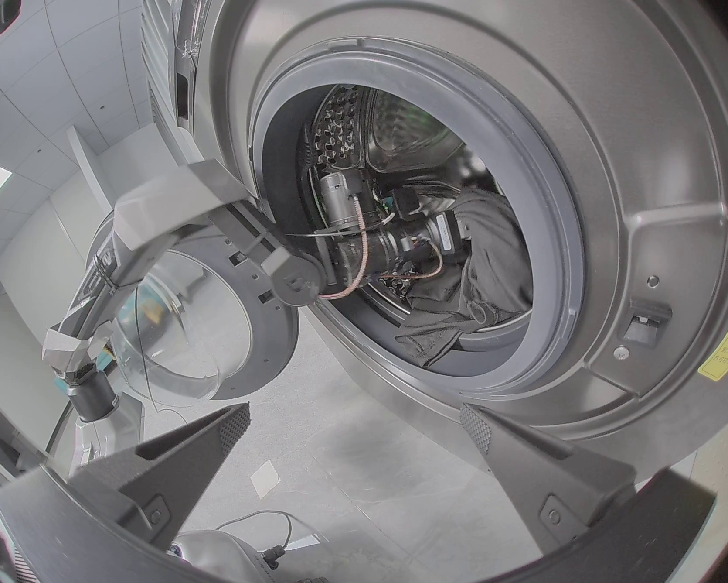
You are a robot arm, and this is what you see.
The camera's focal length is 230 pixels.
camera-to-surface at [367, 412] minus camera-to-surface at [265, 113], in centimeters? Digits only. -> 44.4
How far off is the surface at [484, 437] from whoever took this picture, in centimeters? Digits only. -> 7.5
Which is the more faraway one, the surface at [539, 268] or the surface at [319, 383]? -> surface at [319, 383]
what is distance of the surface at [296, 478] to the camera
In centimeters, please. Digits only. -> 47.2
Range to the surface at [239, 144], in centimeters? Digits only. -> 20.6
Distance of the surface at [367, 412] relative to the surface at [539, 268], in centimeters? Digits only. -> 60.7
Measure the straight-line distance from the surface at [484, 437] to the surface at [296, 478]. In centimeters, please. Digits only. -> 63.1
